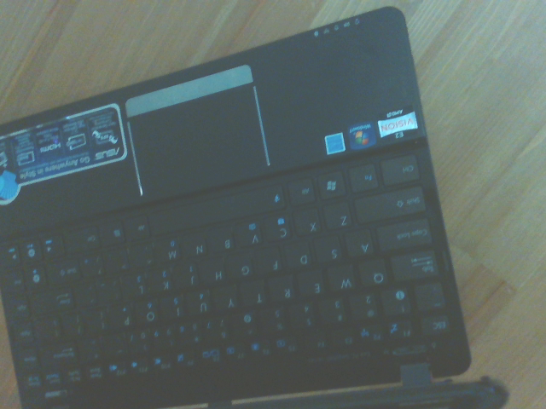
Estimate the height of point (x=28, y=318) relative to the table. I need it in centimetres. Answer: Its height is 2 centimetres.
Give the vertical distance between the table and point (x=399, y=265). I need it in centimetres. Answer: Its height is 2 centimetres.
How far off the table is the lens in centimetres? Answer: The camera is at 31 centimetres.
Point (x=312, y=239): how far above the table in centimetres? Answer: It's 2 centimetres up.
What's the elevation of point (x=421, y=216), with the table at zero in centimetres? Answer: Its height is 2 centimetres.
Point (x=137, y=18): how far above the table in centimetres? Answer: Its height is 0 centimetres.
